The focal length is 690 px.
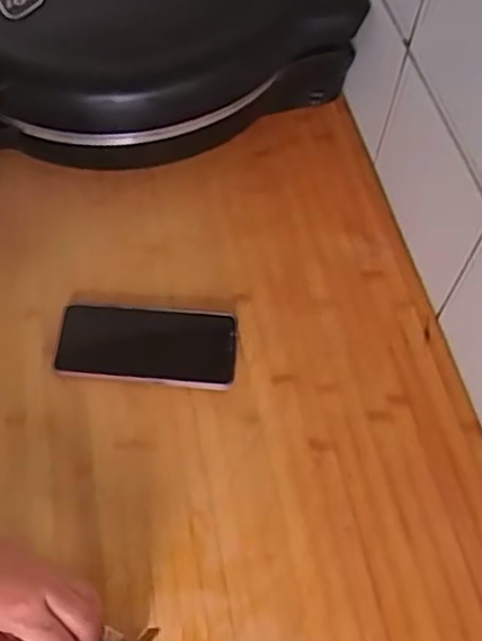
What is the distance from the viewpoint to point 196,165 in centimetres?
72.6

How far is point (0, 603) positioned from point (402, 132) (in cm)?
58.0

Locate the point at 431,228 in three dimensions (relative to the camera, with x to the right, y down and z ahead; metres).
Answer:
(0.189, -0.091, 0.729)

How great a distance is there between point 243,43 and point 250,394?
1.112ft

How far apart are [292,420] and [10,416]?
250 mm

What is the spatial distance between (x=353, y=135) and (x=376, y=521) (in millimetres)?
442

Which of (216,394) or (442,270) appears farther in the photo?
(442,270)

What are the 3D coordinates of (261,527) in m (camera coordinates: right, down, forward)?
(0.015, 0.166, 0.550)

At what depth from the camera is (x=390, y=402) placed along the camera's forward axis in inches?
24.69

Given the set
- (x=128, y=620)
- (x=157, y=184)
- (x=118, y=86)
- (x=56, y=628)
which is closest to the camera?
(x=56, y=628)

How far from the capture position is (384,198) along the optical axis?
775mm

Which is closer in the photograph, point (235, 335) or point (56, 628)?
point (56, 628)

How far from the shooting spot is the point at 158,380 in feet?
1.990

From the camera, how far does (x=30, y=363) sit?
24.58 inches

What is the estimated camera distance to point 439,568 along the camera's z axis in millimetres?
548

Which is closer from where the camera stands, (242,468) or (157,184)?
(242,468)

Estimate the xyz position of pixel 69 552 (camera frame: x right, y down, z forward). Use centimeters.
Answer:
(-13.9, 18.8, 53.5)

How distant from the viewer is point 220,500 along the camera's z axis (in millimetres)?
559

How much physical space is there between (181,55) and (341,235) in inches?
9.37

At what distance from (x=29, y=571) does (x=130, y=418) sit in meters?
0.184

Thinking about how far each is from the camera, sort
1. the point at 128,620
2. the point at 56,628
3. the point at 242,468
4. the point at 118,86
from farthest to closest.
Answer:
1. the point at 118,86
2. the point at 242,468
3. the point at 128,620
4. the point at 56,628

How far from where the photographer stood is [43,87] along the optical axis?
0.636m

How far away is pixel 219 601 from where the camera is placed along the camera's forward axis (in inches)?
20.44
